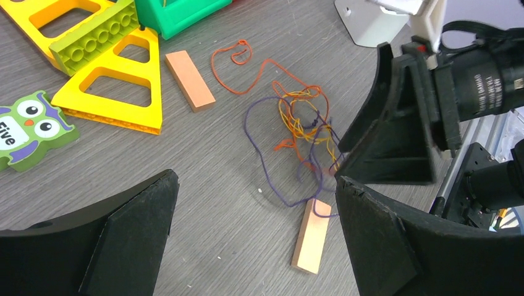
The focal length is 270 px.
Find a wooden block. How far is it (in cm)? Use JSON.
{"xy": [199, 97], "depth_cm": 29.7}
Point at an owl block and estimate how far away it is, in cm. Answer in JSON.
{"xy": [35, 129], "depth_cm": 22.2}
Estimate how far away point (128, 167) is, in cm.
25.4
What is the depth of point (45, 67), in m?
0.262
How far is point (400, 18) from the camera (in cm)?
43.8
